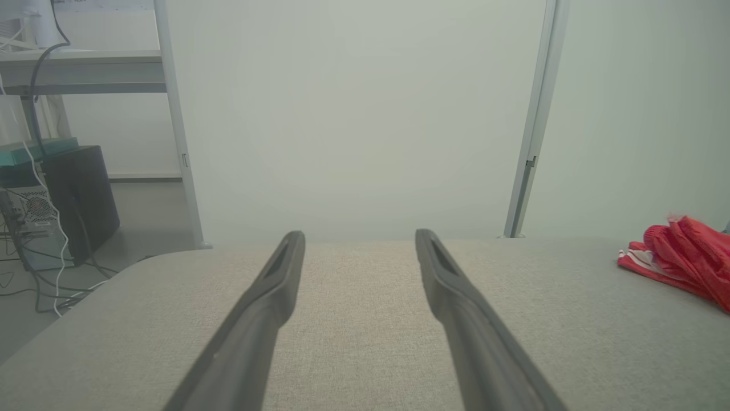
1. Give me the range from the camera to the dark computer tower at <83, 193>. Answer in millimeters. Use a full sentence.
Seen from the camera, the dark computer tower at <83, 193> lies at a depth of 1204 millimeters.
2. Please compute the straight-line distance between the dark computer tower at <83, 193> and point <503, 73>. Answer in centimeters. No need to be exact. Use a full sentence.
The dark computer tower at <83, 193> and point <503, 73> sit about 172 centimeters from each other.
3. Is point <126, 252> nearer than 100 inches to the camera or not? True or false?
True.
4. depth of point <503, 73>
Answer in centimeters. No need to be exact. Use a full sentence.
From the lens, point <503, 73> is about 77 centimeters away.
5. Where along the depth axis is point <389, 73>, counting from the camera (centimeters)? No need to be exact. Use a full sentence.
The camera is separated from point <389, 73> by 73 centimeters.
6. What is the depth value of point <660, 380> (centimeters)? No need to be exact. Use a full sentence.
Relative to the camera, point <660, 380> sits at a depth of 26 centimeters.
